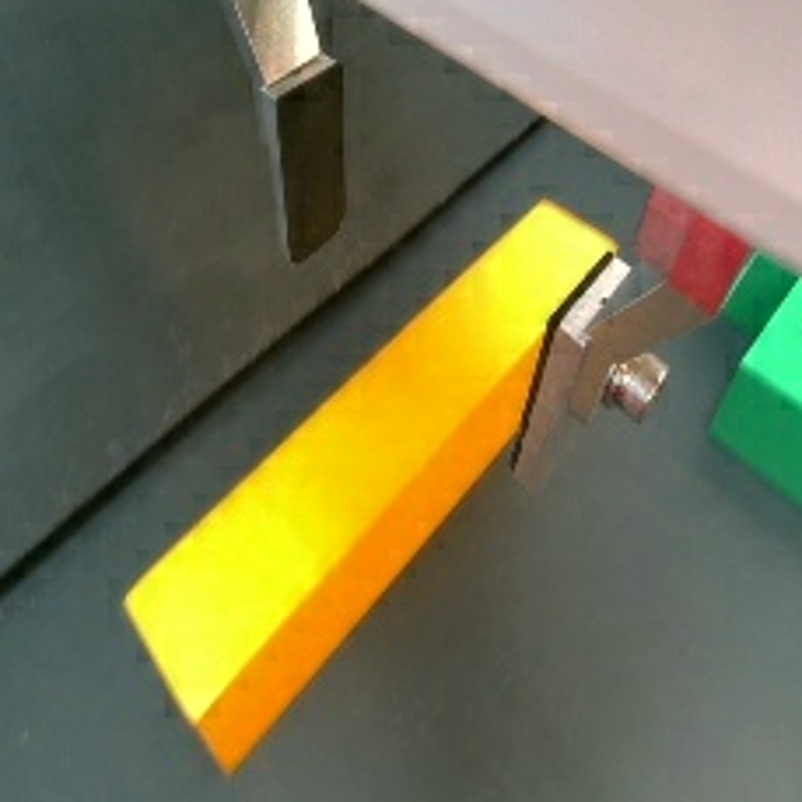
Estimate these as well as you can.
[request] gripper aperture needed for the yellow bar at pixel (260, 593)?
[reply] I'd estimate 53 millimeters.
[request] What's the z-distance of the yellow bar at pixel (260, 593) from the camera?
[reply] About 151 millimeters.
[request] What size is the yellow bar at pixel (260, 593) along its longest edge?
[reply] Best guess, 196 millimeters.
